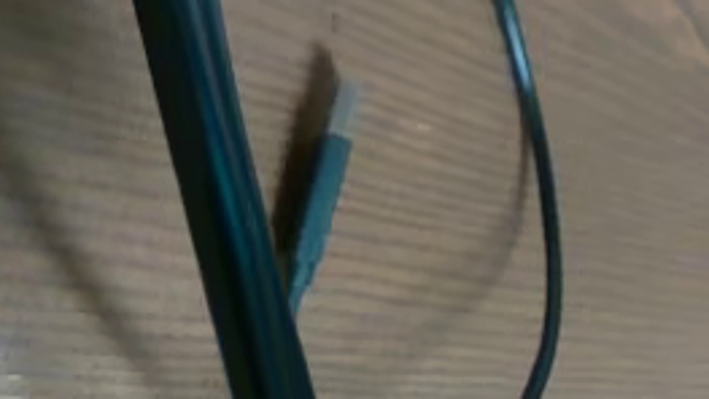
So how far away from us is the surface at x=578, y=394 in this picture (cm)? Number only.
29
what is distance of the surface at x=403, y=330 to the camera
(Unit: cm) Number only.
23
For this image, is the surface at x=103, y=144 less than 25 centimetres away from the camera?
yes
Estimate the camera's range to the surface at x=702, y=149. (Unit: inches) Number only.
13
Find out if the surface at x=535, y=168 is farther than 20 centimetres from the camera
yes
